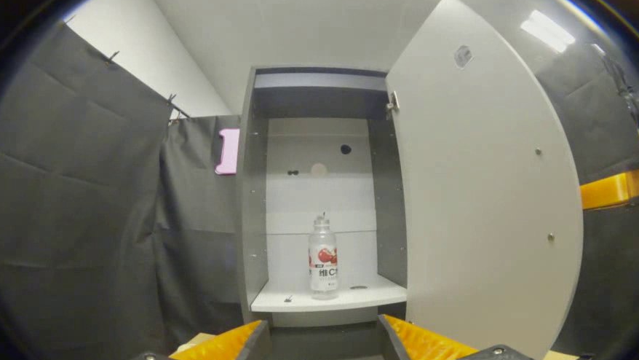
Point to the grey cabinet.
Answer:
[255,224]

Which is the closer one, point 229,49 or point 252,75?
point 252,75

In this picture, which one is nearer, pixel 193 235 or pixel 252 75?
pixel 252 75

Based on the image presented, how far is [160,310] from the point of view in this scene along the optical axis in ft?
2.84

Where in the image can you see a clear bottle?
(323,258)

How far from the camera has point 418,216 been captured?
453 millimetres

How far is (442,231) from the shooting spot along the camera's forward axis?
366 millimetres

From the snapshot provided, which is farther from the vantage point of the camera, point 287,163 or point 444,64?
point 287,163

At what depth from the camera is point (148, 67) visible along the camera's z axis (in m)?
1.37

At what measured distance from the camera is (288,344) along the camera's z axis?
1.840 feet

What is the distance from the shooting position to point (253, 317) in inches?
16.69

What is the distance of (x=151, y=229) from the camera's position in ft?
3.34

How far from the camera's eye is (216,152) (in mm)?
1406

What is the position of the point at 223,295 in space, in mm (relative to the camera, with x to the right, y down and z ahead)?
(-518, 690, 1027)

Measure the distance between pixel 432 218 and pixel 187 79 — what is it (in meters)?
2.78

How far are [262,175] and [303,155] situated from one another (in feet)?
0.64

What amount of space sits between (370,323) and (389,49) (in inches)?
114.65

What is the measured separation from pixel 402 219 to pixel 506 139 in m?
0.39

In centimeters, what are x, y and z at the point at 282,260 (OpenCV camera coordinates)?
(-13.1, 31.6, 75.6)
